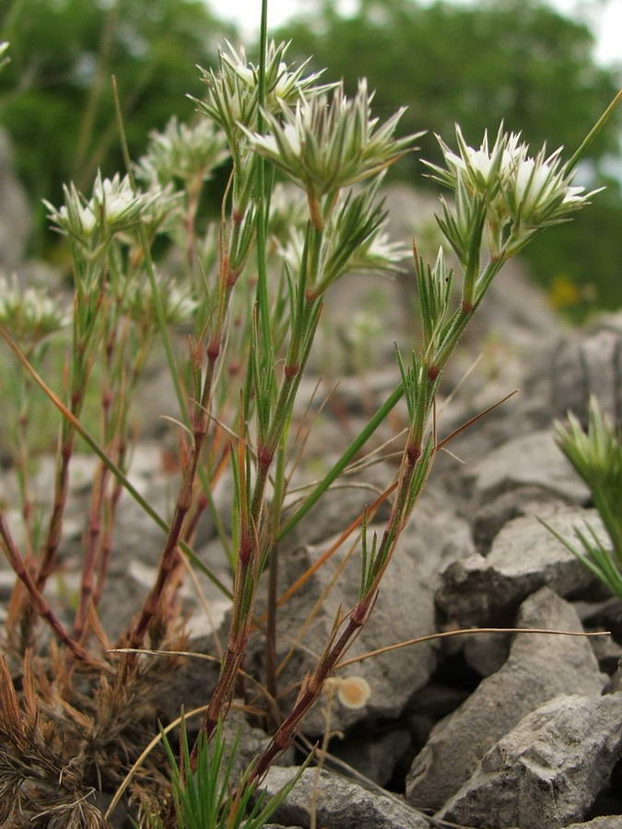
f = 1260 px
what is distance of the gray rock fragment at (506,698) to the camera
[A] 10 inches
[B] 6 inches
A
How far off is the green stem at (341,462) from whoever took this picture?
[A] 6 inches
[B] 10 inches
B
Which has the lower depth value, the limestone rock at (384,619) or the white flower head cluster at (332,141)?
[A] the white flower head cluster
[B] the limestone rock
A
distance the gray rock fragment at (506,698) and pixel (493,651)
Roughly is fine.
1 inch.
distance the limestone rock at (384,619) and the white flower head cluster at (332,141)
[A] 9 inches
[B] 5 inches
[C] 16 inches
B
